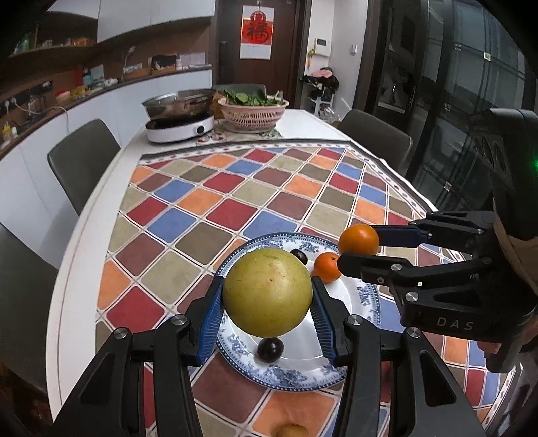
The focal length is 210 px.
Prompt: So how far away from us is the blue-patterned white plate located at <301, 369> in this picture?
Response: 179mm

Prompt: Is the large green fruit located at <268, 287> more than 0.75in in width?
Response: yes

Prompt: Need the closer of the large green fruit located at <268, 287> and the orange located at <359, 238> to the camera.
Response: the large green fruit

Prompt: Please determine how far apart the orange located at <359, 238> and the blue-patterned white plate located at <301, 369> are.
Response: 150mm

